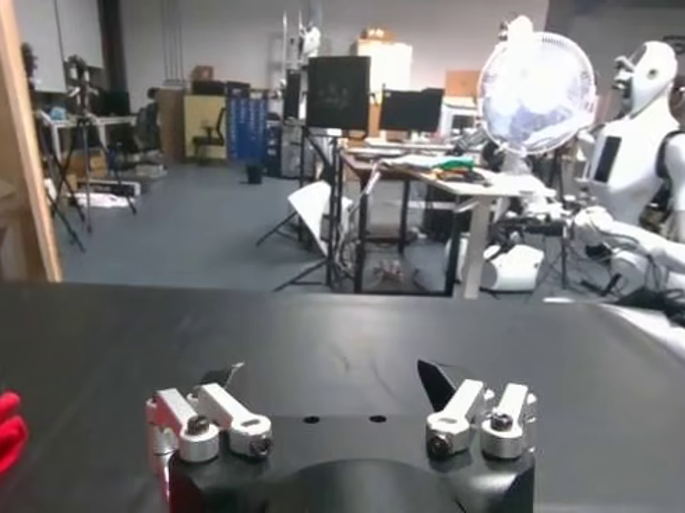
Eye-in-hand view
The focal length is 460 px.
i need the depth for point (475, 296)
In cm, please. approximately 172.4 centimeters
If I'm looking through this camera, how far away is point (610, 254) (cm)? approximately 170.3 centimeters
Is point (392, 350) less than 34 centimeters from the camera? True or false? false
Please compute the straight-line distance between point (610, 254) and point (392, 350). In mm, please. approximately 1517 millimeters
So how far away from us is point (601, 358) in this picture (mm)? approximately 505 millimeters
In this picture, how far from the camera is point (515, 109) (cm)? approximately 141.9 centimeters
